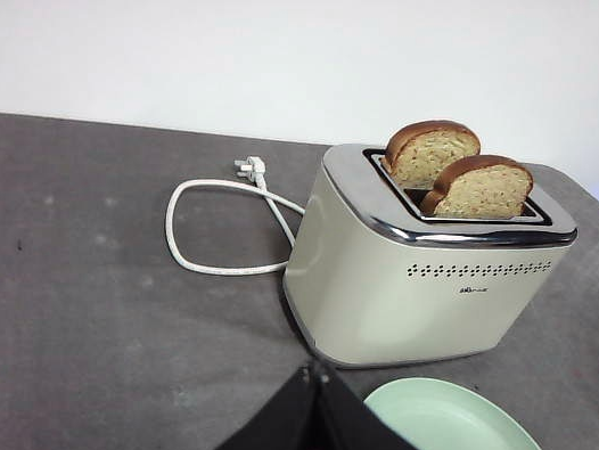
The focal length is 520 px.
If this photo were printed on thin paper and viewed from the back against a light, which side would the toaster near (391, 285) be on, left or right?
[A] left [B] right
A
Scanning upward from the bottom edge of the image, which of the bread near (479, 187) or the toaster near (391, 285) do you hit first?
[A] the bread [B] the toaster
B
